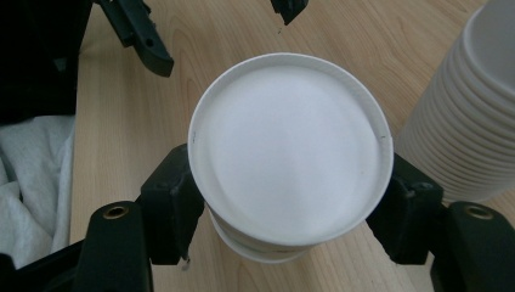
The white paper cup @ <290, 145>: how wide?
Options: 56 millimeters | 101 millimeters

56 millimeters

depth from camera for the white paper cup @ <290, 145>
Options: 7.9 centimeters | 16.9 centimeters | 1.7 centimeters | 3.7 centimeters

7.9 centimeters

